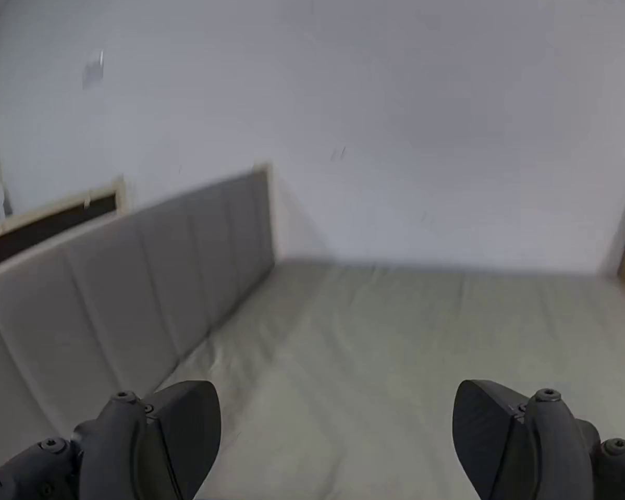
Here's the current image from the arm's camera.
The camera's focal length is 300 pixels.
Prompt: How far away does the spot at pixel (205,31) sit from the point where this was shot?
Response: roughly 998 mm

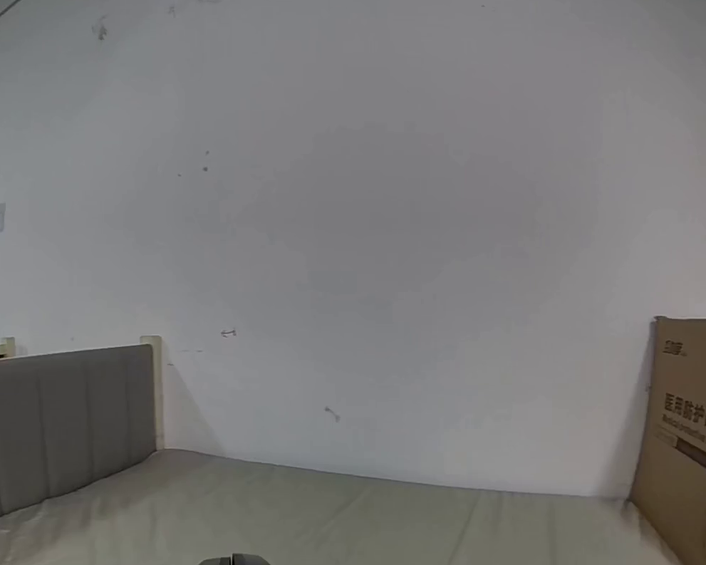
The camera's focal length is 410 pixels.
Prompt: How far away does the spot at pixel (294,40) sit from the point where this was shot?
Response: roughly 1250 mm

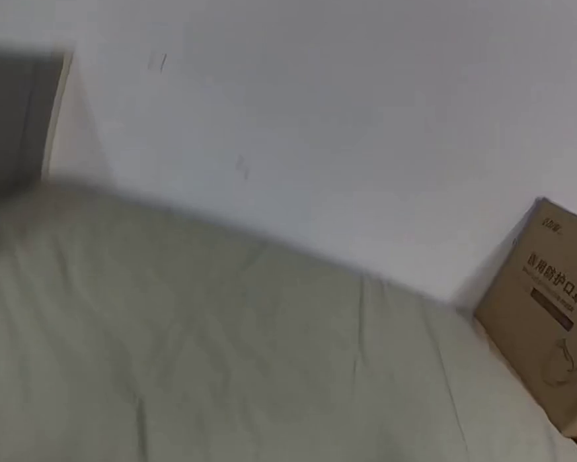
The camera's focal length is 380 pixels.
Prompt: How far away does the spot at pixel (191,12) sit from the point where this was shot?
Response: roughly 925 mm

